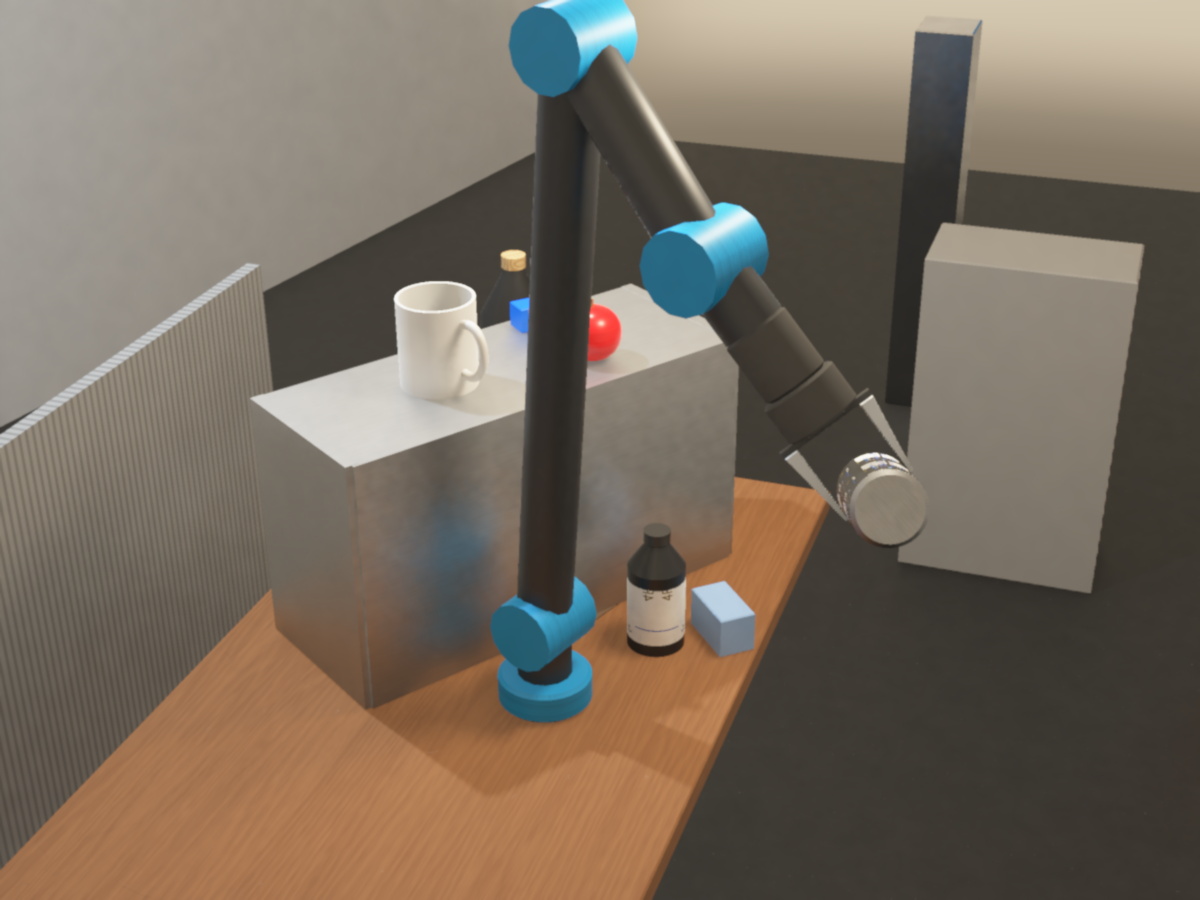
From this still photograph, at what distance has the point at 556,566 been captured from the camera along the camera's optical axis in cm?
170.7

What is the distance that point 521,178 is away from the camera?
20.628 ft

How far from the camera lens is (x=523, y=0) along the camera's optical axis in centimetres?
625.3

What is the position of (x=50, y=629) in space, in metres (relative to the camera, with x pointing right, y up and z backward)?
(-0.653, -0.213, -2.019)

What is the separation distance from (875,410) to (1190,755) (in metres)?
2.102

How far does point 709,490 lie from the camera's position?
2003 millimetres

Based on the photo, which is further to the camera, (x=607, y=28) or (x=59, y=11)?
(x=59, y=11)

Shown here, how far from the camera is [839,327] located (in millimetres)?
5052

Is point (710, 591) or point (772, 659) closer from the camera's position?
point (710, 591)

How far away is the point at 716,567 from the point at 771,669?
1.492 metres

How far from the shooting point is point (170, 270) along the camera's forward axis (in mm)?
4929

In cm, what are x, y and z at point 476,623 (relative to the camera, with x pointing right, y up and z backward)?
(-13.4, -18.8, -184.6)

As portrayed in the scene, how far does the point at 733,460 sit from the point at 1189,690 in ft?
5.927

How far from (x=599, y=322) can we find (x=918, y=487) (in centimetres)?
54.8

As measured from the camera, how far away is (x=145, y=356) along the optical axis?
83.72 inches

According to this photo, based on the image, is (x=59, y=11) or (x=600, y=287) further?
(x=600, y=287)

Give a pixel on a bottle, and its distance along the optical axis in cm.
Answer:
[656, 595], 184.5 cm

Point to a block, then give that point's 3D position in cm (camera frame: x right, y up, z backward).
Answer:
(722,619), at (13.4, -18.6, -186.2)

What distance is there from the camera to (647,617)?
6.103ft
